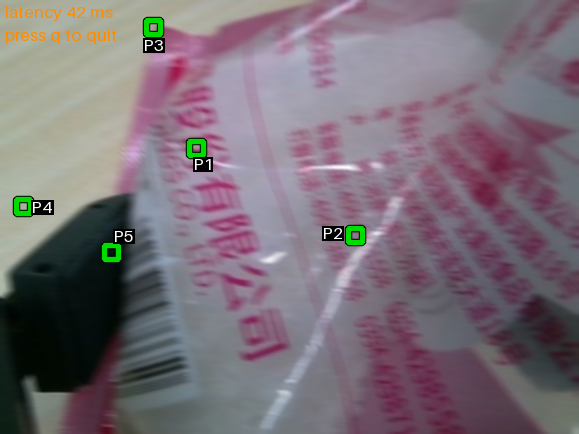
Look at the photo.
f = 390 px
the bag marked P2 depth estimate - 0.071 m
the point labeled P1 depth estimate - 0.069 m
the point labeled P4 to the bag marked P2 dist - 0.101 m
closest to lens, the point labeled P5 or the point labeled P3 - The point labeled P5
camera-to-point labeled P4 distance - 0.113 m
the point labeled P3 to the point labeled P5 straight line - 0.126 m
